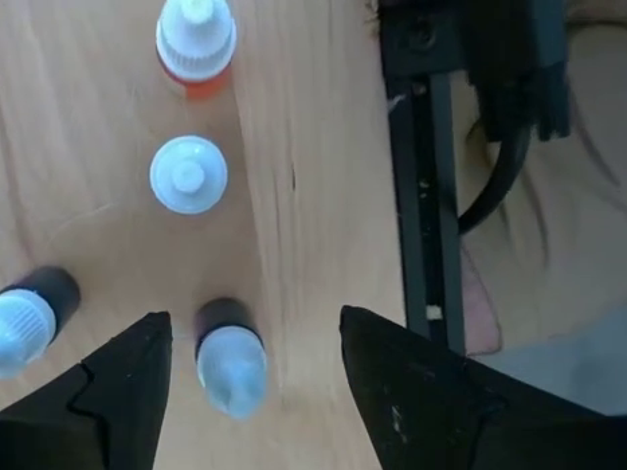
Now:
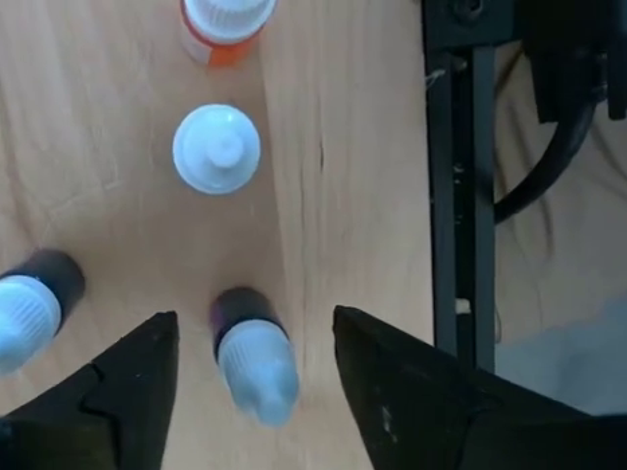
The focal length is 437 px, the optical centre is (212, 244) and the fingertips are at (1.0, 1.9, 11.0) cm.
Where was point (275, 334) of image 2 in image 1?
[248, 339]
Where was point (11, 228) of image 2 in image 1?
[13, 246]
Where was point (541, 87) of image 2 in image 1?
[485, 112]
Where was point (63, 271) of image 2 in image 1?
[59, 286]
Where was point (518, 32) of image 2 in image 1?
[465, 62]
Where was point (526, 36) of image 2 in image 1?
[471, 66]
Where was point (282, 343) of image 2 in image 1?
[254, 347]
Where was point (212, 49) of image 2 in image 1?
[186, 86]
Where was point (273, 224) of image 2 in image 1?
[252, 239]
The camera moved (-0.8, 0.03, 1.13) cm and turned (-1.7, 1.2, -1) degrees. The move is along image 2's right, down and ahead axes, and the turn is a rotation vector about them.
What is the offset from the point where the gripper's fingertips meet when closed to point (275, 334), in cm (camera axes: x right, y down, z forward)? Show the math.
Match in image 1: (248, 339)
Lens distortion: small
Without the rotation = (248, 339) rotated by (1.7, -1.2, 1) degrees = (237, 326)
Shift in x = 237 - 275 = -38 px
Pixels from centre = 237 - 212 = 25 px
Depth = (focal length * move right - pixels from centre * move ahead) / shift = (437 * (-0.8) - 25 * 1.13) / (-38) = (-349.6 - 28.25) / (-38) = -377.85 / (-38) = 9.9 cm
Right of the camera = (x - centre x) * depth / focal length = (275 - 212) * 9.9 / 437 = 1.4 cm
Down from the camera = (y - centre y) * depth / focal length = (334 - 244) * 9.9 / 437 = 2.0 cm
From the fingertips = (right, down, depth) - fingertips = (1.4, 2.0, 9.9) - (1.0, 1.9, 11.0) = (0.4, 0.1, -1.1) cm
Between the fingers? yes
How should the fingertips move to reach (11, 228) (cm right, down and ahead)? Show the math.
Match in image 1: (13, 246)
Lens distortion: small
Without the rotation = (13, 246) rotated by (1.7, -1.2, 1) degrees = (2, 229)
Shift in x = 2 - 11 = -9 px, too small to triangulate
Depth by eye ≈ 11.6 cm
Right of the camera = (x - centre x) * depth / focal length = (11 - 212) * 11.6 / 437 = -5.3 cm
Down from the camera = (y - centre y) * depth / focal length = (228 - 244) * 11.6 / 437 = -0.4 cm
From the fingertips = (right, down, depth) - fingertips = (-5.3, -0.4, 11.6) - (1.0, 1.9, 11.0) = (-6.3, -2.3, 0.6) cm
Between the fingers? no
